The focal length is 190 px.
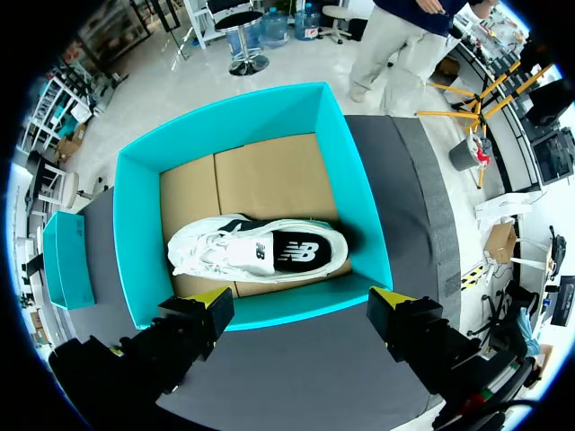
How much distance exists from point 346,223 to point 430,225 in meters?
0.221

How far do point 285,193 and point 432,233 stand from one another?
332mm

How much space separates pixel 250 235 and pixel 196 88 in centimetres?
186.8

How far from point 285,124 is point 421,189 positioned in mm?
322

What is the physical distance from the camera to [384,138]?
1.208 ft

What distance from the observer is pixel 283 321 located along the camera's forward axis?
184 mm

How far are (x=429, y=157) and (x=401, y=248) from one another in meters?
0.246

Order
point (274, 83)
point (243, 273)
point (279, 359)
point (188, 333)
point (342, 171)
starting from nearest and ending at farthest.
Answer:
point (188, 333) → point (243, 273) → point (342, 171) → point (279, 359) → point (274, 83)

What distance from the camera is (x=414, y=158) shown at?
36.8 centimetres

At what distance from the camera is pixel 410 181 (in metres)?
0.359

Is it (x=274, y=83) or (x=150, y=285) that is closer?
(x=150, y=285)

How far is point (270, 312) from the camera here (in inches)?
8.30

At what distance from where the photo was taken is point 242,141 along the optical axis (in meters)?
0.325

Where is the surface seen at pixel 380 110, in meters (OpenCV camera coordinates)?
(0.650, -0.910, 1.270)

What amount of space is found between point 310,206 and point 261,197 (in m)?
0.089

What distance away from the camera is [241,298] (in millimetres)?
304

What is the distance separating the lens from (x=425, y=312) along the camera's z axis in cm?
6.2

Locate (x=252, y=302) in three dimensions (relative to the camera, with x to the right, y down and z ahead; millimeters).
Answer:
(-78, 128, 271)

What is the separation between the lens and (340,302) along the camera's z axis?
0.193 m

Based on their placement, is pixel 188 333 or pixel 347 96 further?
pixel 347 96

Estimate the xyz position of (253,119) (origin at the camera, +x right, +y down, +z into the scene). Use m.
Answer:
(-0.078, -0.166, 0.271)

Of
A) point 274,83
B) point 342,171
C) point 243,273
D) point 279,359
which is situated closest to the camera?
point 243,273

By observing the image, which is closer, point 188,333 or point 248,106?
point 188,333
